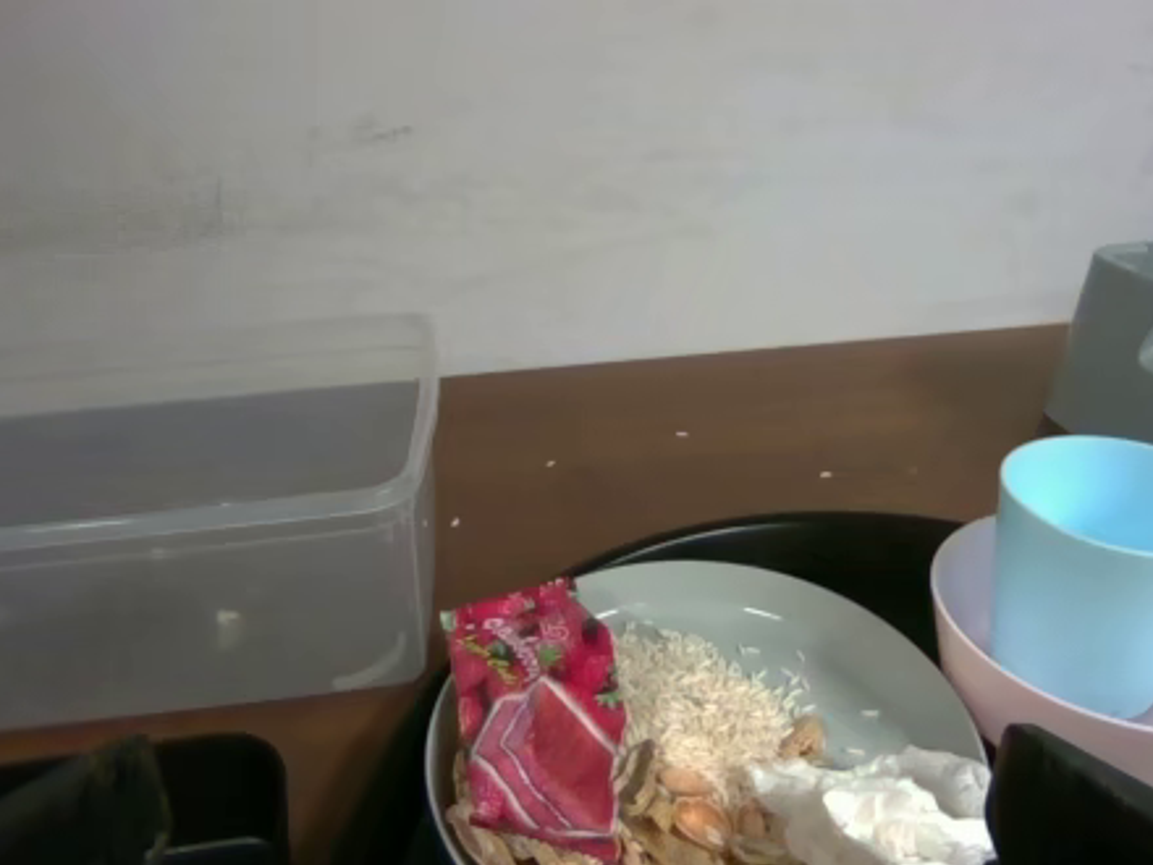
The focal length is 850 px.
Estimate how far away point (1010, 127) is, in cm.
59.2
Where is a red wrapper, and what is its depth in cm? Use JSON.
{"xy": [533, 656], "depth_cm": 28.9}
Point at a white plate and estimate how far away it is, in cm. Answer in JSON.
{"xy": [881, 695], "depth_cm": 32.1}
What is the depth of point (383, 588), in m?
0.311
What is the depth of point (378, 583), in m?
0.309
